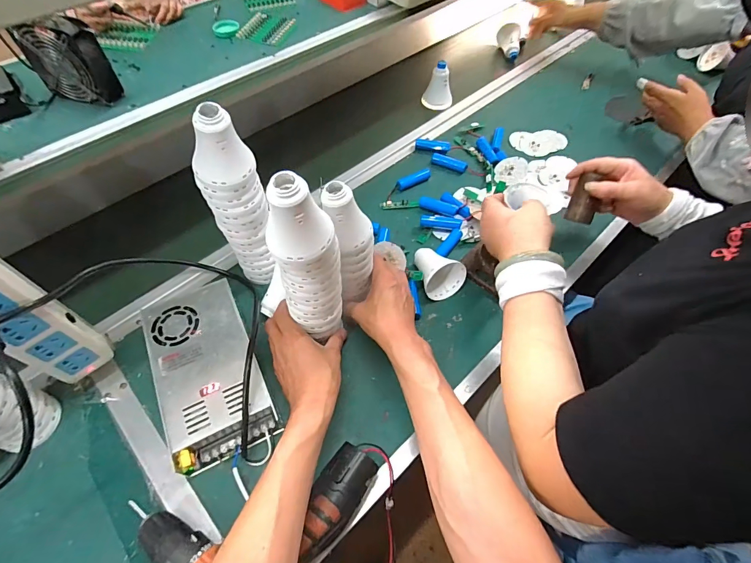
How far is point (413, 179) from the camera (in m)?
0.69
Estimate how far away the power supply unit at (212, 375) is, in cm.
47.8
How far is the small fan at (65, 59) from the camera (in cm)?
77.5
